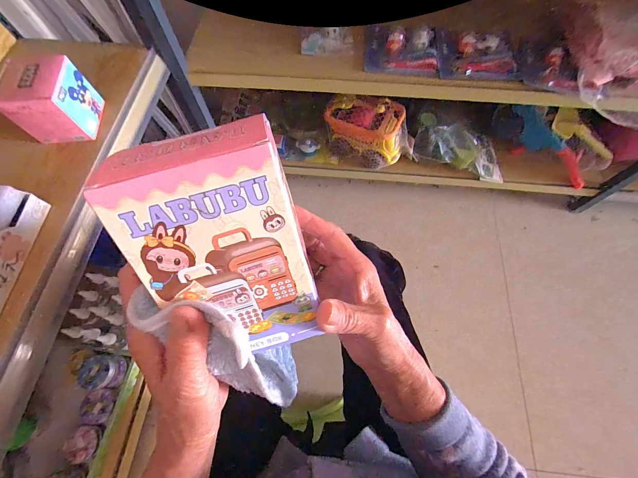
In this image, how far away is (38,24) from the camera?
0.669 m

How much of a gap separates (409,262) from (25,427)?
0.985 meters

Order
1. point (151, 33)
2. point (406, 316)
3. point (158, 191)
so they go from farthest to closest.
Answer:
point (151, 33), point (406, 316), point (158, 191)

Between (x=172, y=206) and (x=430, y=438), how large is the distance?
0.291 metres

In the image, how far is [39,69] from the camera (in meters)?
0.437

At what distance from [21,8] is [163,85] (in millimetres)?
371

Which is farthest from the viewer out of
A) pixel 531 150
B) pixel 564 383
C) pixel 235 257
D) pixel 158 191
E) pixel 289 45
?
pixel 531 150

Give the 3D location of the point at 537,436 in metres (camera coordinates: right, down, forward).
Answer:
(0.555, 0.501, 0.733)

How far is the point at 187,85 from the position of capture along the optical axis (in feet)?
2.119

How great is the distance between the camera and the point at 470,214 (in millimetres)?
977

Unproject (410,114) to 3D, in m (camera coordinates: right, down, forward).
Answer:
(0.264, -0.359, 0.831)

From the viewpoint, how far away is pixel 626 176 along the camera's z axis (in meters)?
0.831

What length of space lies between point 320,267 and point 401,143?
26.88 inches

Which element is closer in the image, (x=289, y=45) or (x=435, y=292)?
(x=289, y=45)

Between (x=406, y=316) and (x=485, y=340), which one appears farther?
(x=485, y=340)

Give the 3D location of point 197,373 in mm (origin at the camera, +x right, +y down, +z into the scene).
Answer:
(-76, 84, 181)

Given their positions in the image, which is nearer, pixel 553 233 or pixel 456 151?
pixel 456 151

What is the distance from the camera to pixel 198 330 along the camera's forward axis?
0.168m

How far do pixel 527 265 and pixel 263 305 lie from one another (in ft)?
3.231

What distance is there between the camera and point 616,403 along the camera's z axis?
0.750 meters

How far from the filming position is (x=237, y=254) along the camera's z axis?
165mm

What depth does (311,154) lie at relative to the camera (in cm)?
91.4

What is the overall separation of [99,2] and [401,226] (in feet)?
3.209
